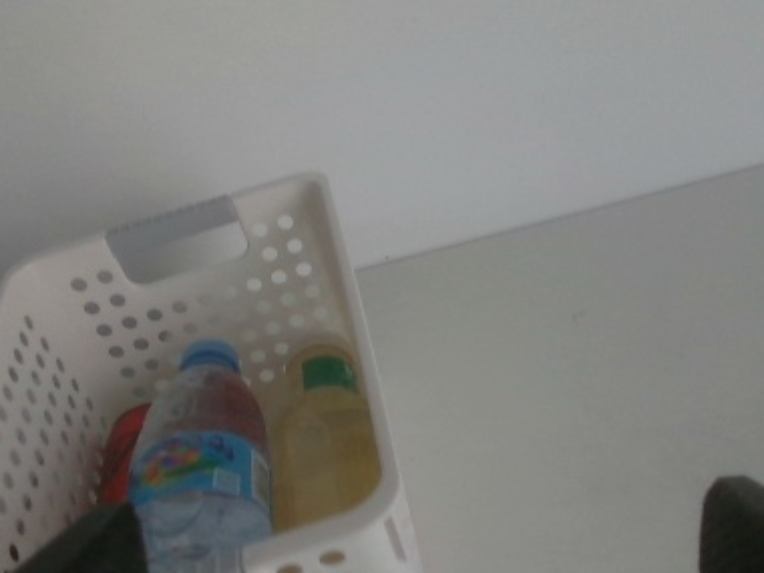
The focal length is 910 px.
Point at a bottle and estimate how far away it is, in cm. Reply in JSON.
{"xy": [200, 461], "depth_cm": 39.9}
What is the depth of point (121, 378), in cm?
54.9
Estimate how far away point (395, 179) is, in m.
0.643
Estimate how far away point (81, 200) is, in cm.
62.8
